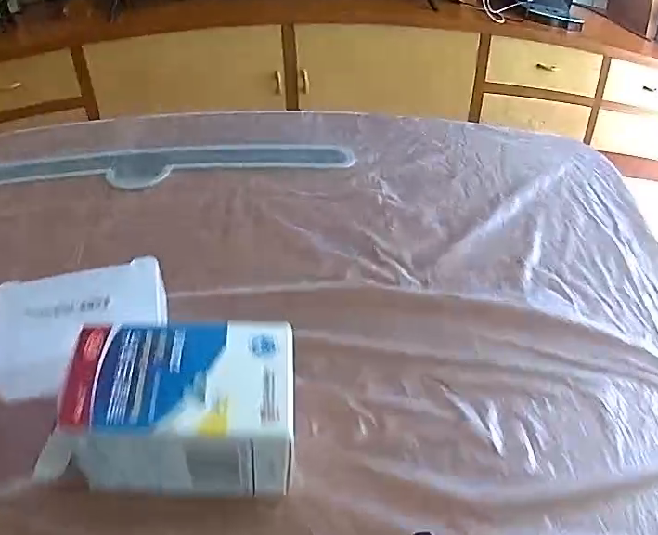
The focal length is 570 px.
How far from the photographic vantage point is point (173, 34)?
1.45 m

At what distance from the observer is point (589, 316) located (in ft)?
0.94

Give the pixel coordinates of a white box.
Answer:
(69,325)

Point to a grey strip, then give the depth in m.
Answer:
[157,167], 0.358 m

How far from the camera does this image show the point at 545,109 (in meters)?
1.78

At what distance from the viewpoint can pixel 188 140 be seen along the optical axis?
1.261 feet

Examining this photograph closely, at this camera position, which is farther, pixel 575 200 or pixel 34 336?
pixel 575 200

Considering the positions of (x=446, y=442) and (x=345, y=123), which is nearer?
(x=446, y=442)

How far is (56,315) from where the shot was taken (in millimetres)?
227

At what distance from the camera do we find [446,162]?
38.3 centimetres

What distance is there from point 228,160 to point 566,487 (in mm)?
274

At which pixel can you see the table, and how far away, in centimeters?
[393, 325], 26.8 centimeters

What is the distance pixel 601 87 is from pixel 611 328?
1794 millimetres

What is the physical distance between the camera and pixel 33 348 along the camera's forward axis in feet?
0.70

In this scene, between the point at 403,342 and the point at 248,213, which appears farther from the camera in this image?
the point at 248,213

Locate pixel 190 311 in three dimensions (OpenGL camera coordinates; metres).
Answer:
(-0.066, -0.021, -0.265)

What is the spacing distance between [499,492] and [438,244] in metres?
0.15

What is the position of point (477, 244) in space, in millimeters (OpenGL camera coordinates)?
(85, 15, -320)

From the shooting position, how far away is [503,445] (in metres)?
0.23

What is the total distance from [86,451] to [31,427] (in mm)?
59
